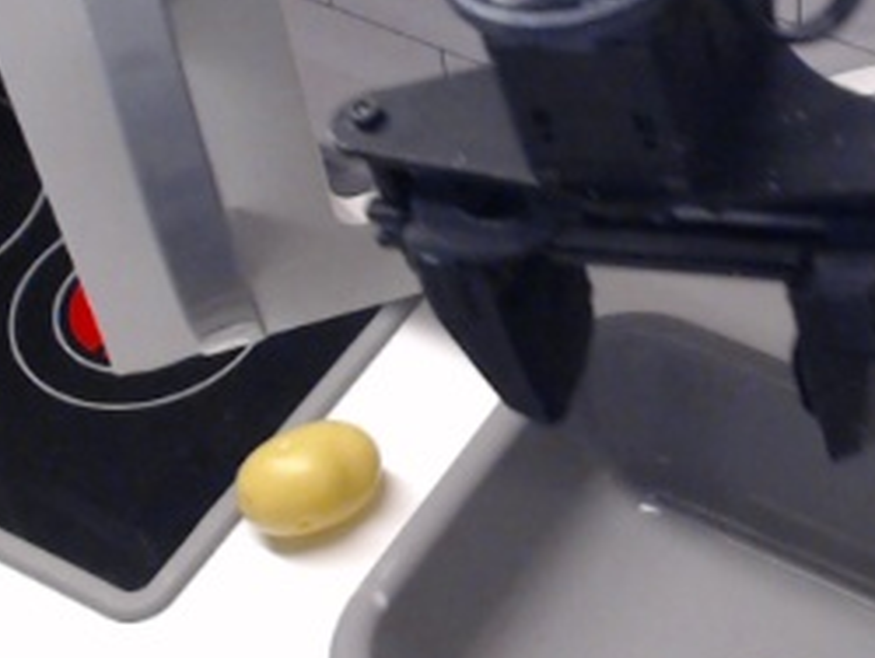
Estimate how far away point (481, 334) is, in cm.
35.7
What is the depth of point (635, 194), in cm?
32.2
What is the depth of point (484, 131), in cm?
33.7
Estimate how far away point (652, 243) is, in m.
0.34
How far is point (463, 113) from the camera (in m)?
0.34
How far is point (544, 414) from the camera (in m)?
0.38
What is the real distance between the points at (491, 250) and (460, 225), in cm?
0.6
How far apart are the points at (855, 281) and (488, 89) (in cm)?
6.9
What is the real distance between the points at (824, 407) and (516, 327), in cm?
5.3
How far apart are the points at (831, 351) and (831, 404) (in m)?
0.02
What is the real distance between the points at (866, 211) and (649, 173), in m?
0.04
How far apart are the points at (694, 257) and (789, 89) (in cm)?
3.2
